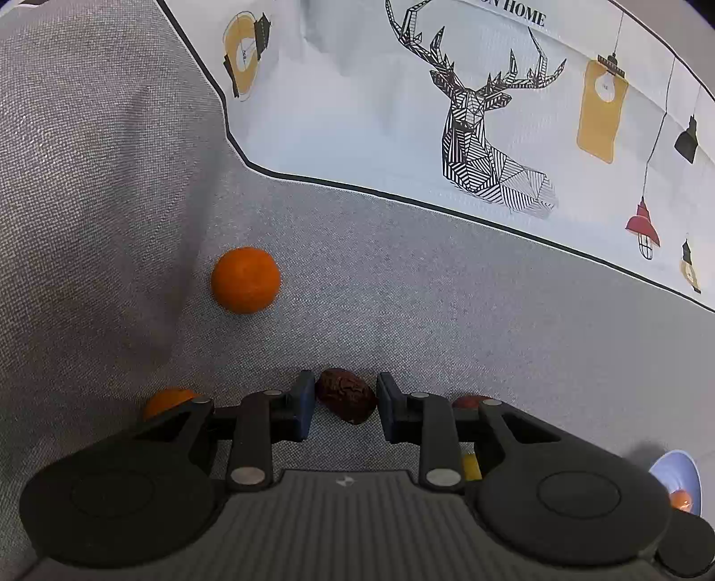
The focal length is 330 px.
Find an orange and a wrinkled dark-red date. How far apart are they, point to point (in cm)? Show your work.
Orange: pixel (246, 279), depth ~ 17.1 cm
Wrinkled dark-red date: pixel (346, 396), depth ~ 14.8 cm
Gap in the image plane ~ 7.6 cm
Depth gap = 17.1 - 14.8 = 2.3 cm
Total distance = sqrt(gap in the image plane**2 + depth gap**2) = sqrt(7.6**2 + 2.3**2) = 7.9 cm
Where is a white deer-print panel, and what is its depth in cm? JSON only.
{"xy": [446, 90], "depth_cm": 25.7}
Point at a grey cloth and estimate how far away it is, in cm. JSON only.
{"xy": [446, 285], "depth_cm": 21.7}
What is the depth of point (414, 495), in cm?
5.5
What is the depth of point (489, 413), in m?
0.087
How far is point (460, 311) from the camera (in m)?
0.210
